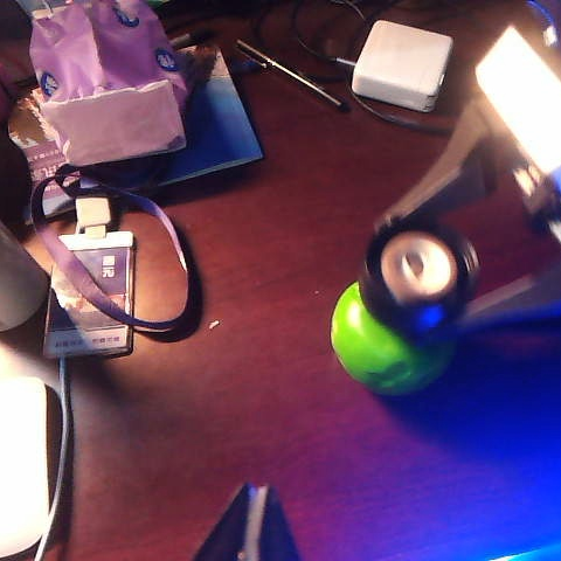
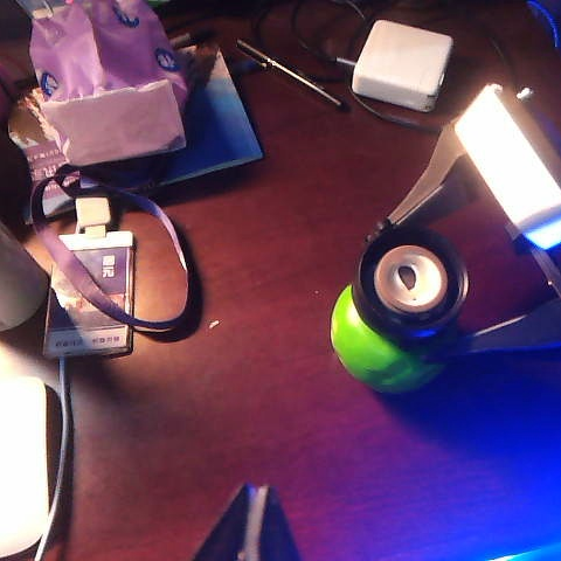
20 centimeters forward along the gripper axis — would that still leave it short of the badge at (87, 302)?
yes
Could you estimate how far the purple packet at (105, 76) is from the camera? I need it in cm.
39.3
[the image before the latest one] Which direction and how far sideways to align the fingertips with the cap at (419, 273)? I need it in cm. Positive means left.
-6.7
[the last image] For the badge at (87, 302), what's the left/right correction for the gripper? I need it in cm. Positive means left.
+16.1
